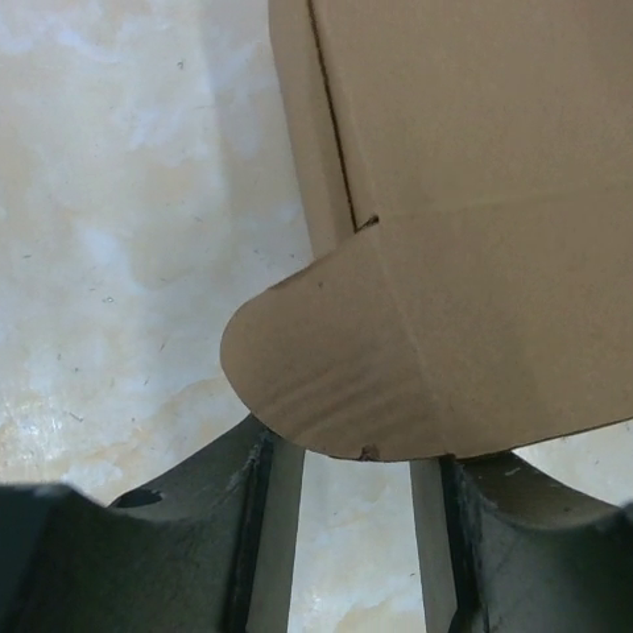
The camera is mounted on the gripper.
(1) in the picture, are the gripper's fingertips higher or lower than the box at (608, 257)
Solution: lower
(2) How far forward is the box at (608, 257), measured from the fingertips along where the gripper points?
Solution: 1.3 cm
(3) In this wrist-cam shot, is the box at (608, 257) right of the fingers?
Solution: yes
